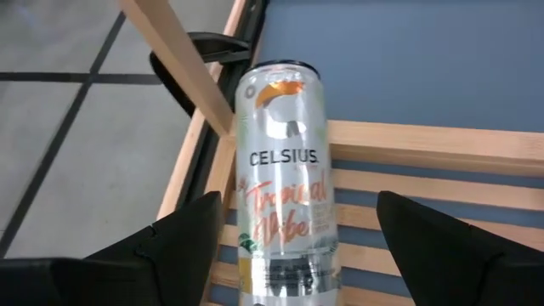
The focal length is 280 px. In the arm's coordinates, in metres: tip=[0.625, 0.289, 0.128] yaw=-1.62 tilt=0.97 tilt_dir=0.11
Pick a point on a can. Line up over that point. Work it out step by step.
Can: at (287, 228)
Spot straight below the gripper: (310, 229)
Gap right in the picture ≈ -0.011 m
Gap up in the picture ≈ 0.000 m
Picture right, in the arm's axes = (cos(yaw), sin(yaw)) = (cos(-1.62), sin(-1.62)) = (-0.049, -0.999)
Picture up, in the arm's axes = (-sin(yaw), cos(yaw)) = (0.999, -0.049)
Move = gap right × picture right + gap up × picture up = -0.011 × (-0.049, -0.999) + 0.000 × (0.999, -0.049) = (0.001, 0.011) m
Target = tip + move = (0.625, 0.289) + (0.001, 0.011) = (0.626, 0.300) m
Distance to move = √(0.001² + 0.011²) = 0.011 m
Lined up to begin with (within 0.02 m)? 0.011 < 0.02, so yes
